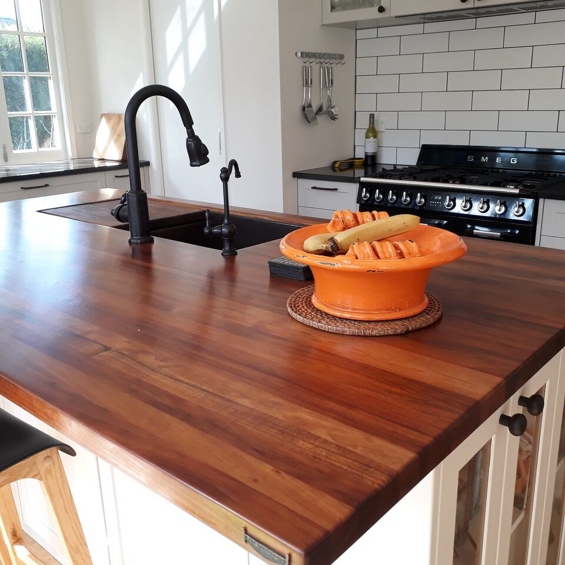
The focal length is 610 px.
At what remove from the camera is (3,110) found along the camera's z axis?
419 cm

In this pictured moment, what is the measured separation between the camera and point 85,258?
1.70 m

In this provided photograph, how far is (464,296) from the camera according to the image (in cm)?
127

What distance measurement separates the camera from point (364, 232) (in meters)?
1.15

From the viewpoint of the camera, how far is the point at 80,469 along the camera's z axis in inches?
54.9

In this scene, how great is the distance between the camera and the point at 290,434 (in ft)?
2.49

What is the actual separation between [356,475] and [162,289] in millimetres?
823

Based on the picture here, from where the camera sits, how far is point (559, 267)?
1.48 m

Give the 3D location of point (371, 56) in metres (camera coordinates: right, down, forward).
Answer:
(0.56, -1.42, 3.79)

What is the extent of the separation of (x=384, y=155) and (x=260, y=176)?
2.77 ft

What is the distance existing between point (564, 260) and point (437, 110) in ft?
7.53

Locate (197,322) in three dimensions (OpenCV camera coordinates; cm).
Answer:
(-16, 8, 116)

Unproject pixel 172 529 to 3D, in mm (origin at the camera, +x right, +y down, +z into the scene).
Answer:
(-209, 470, 1148)

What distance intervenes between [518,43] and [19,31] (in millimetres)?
3283

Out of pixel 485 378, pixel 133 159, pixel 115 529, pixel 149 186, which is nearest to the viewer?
pixel 485 378

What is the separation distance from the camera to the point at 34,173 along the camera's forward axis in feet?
12.2

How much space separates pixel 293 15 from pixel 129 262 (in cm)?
229

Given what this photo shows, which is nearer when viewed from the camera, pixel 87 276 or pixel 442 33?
pixel 87 276

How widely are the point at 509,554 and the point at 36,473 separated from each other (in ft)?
3.06

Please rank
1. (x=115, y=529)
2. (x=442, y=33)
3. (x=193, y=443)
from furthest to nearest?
(x=442, y=33), (x=115, y=529), (x=193, y=443)

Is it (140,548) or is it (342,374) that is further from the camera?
(140,548)

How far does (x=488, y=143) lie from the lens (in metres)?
3.48

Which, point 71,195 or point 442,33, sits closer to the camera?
point 71,195
